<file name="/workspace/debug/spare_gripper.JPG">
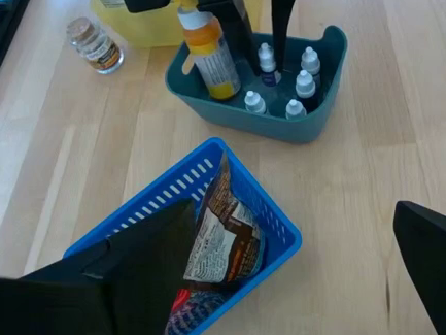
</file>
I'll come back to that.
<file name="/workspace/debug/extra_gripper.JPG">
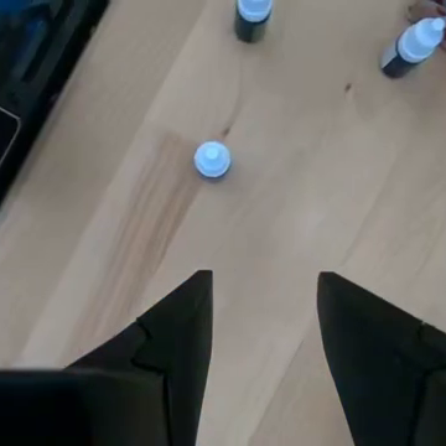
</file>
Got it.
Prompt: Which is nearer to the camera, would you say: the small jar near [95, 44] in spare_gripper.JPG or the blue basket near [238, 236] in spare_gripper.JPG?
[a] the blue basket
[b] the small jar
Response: [a] the blue basket

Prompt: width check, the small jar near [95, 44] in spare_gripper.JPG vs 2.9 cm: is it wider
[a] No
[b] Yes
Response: [b] Yes

